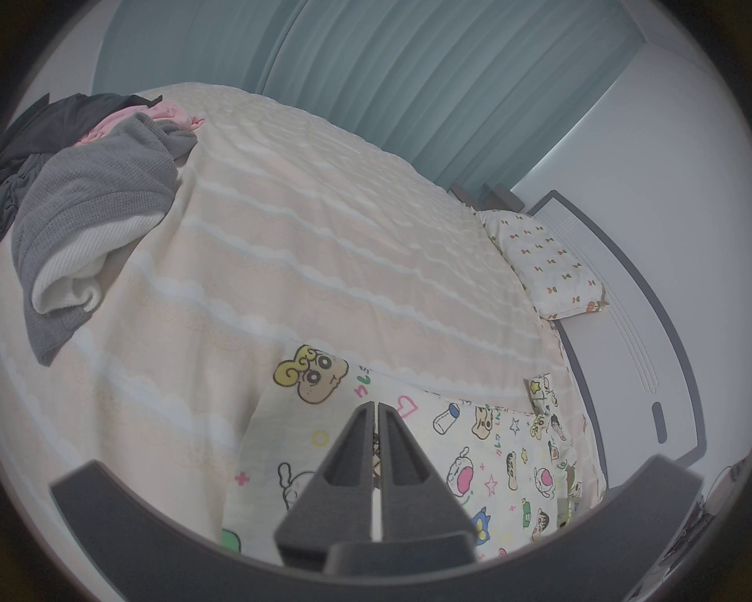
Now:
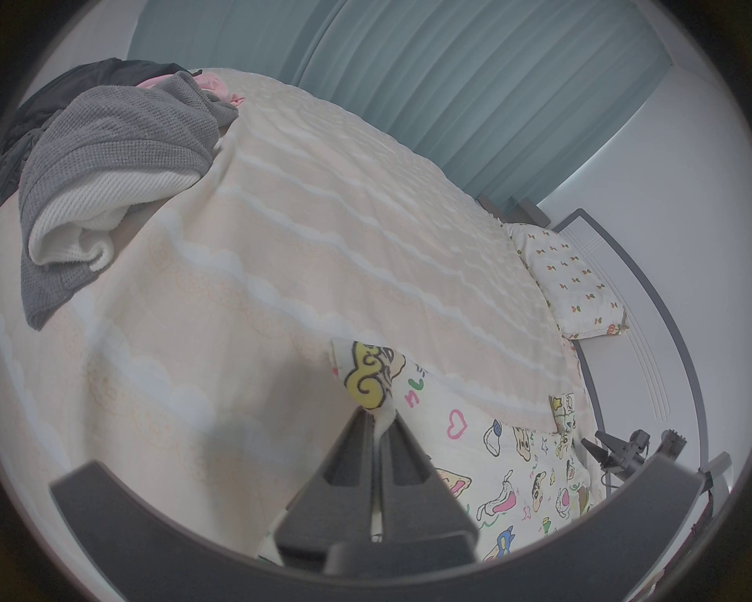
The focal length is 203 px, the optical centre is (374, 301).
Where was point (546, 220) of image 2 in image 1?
[520, 204]
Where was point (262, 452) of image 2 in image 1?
[229, 440]
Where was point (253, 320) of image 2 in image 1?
[216, 338]
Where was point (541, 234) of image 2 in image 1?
[515, 219]
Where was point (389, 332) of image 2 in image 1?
[336, 336]
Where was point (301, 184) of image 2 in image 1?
[257, 204]
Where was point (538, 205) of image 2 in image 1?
[512, 190]
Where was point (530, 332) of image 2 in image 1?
[500, 319]
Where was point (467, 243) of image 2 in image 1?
[430, 238]
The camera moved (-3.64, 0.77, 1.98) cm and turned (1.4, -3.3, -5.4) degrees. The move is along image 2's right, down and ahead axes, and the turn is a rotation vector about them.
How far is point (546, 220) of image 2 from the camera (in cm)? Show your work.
In image 1: (520, 204)
Lens distortion: too large to triangulate
Estimated depth ≈ 97.2 cm
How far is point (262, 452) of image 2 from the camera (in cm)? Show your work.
In image 1: (229, 440)
Lens distortion: too large to triangulate
Estimated depth ≈ 7.0 cm
